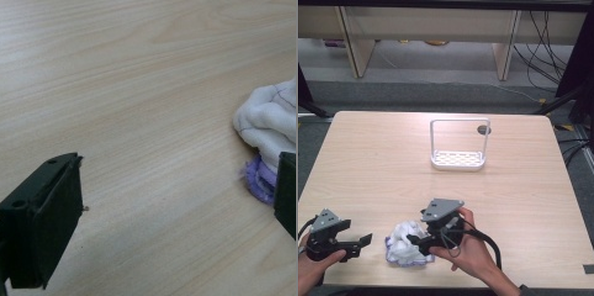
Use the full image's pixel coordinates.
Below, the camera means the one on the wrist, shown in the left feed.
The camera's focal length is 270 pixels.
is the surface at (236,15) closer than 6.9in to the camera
no
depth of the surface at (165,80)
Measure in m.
~0.197m
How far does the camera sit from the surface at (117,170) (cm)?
~15.2cm
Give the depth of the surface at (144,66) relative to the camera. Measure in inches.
~8.0in
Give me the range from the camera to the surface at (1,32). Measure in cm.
~20.2cm
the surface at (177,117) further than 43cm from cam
no
